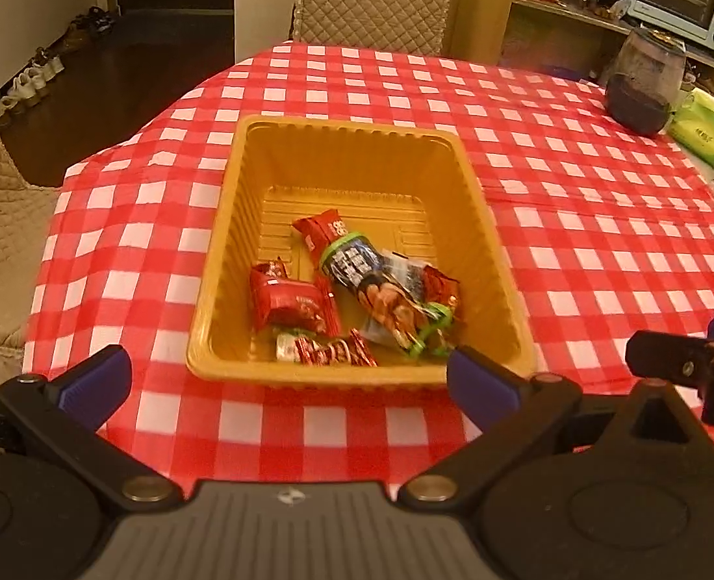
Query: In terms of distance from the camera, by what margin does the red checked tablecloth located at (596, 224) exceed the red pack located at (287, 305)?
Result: approx. 16.6 cm
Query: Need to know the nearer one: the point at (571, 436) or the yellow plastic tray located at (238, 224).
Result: the point at (571, 436)
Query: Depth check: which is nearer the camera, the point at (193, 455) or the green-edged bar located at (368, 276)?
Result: the point at (193, 455)
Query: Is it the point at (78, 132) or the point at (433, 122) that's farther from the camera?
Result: the point at (78, 132)
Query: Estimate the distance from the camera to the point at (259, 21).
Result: approx. 137.6 cm
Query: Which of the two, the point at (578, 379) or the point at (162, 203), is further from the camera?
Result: the point at (162, 203)
